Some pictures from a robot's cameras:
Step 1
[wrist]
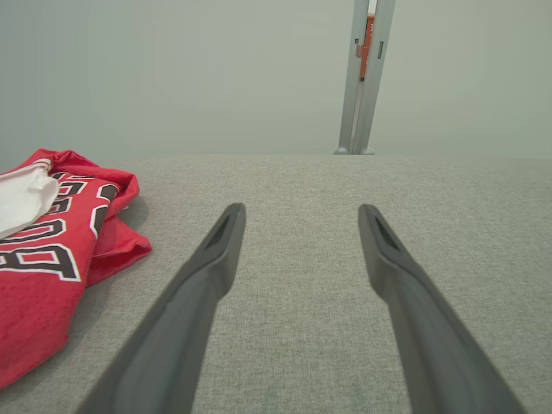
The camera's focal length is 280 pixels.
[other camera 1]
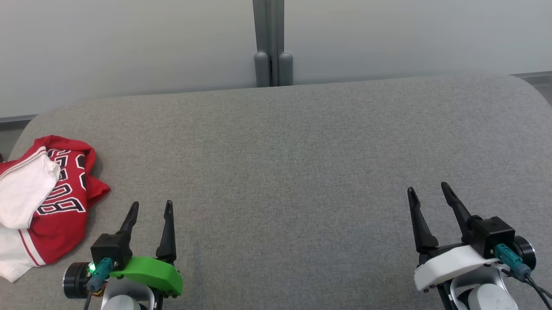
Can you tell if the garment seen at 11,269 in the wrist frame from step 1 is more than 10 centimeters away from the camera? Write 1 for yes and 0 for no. 1
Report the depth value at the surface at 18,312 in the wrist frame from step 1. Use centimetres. 16.6 centimeters
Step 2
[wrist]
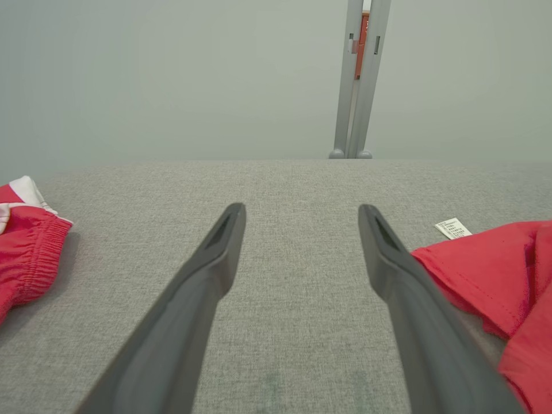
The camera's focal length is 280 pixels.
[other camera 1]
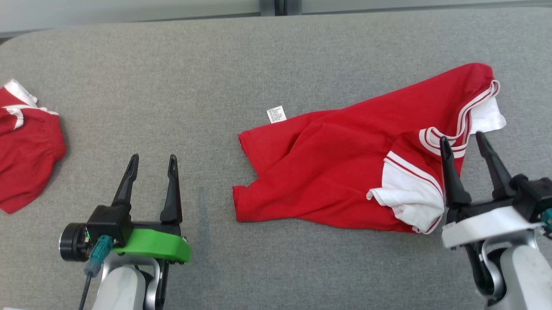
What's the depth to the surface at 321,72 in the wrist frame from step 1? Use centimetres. 64.0 centimeters
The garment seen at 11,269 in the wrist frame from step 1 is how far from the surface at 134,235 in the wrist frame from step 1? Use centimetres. 9.0 centimeters
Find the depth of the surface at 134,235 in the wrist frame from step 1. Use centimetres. 25.6 centimeters
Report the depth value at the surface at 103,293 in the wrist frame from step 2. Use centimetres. 21.2 centimeters
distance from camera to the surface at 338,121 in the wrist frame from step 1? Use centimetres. 71.0 centimeters
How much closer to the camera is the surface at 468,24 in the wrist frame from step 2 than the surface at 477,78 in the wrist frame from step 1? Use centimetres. 9.3 centimeters
